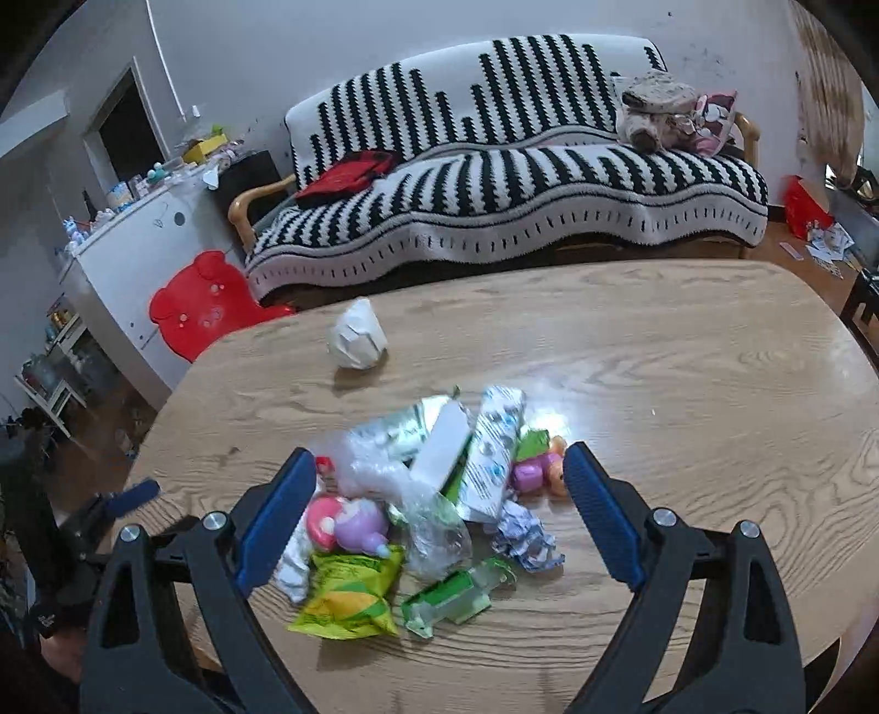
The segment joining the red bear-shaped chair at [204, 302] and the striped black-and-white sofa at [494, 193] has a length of 90.0 cm.
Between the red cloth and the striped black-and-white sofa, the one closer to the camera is the striped black-and-white sofa.
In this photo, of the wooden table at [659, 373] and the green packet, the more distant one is the wooden table.
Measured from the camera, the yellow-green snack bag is 17.1 cm away.
